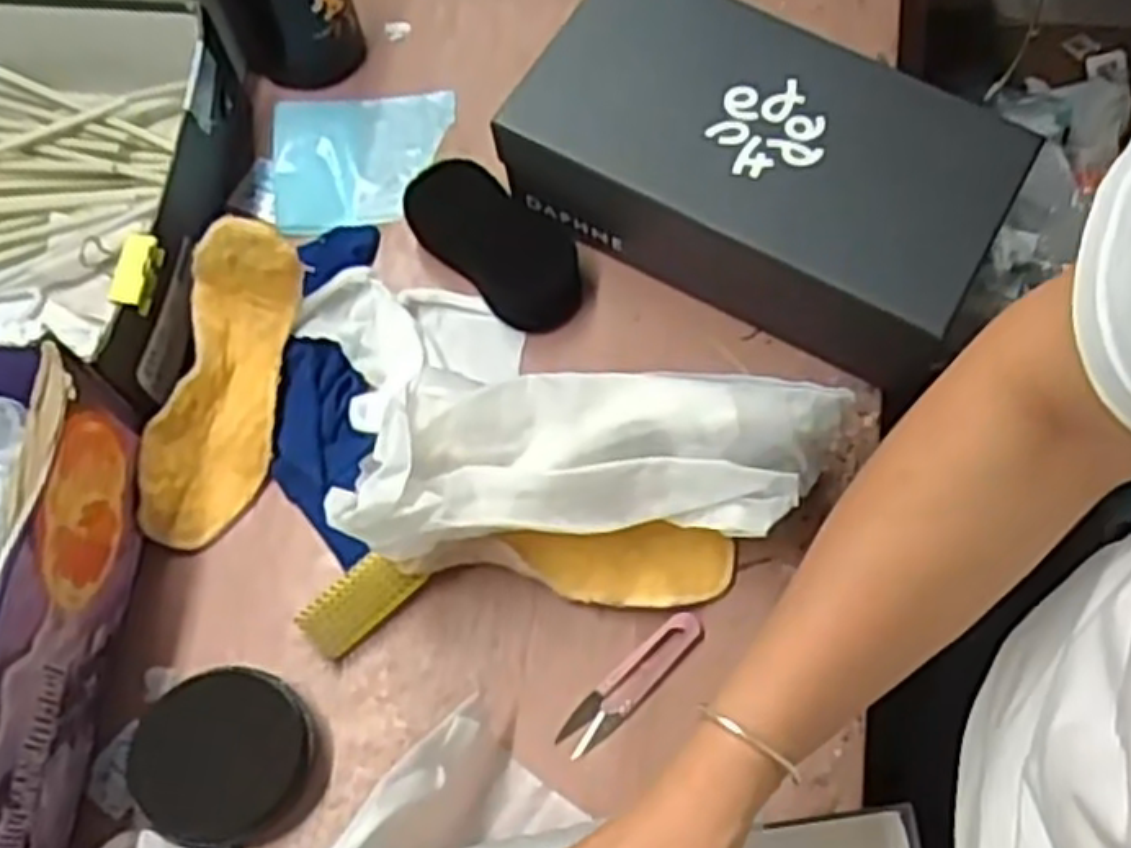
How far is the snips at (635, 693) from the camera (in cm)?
62.7
